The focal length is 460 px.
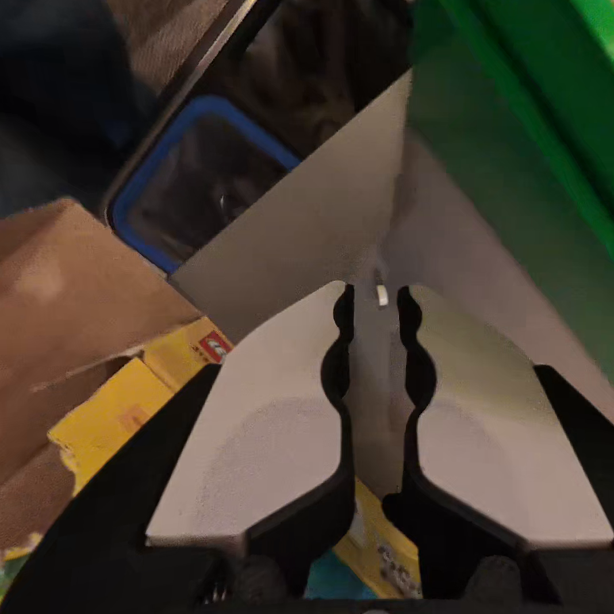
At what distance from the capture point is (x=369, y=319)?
185mm

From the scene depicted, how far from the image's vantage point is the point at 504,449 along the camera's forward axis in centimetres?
7.2

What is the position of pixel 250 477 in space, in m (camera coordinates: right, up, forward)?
(-0.008, -0.027, 0.074)

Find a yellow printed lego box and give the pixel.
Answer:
[109, 422]

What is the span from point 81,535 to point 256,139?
0.516 meters

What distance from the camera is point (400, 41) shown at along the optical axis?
513mm

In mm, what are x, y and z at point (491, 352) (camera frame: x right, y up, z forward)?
(40, -10, 93)

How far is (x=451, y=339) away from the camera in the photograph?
9.8 centimetres

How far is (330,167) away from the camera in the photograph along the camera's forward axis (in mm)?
179

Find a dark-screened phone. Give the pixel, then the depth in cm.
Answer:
[306, 52], 60.5 cm

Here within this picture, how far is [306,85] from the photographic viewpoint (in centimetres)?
66.6

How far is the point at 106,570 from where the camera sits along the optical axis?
0.064 metres

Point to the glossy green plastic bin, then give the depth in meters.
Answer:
(575,148), 0.074 meters

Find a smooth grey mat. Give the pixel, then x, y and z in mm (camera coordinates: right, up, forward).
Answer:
(306,219), at (2, 34, 182)

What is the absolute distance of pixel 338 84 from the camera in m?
0.719

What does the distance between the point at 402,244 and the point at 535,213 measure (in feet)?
0.225

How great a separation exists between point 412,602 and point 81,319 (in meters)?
0.163
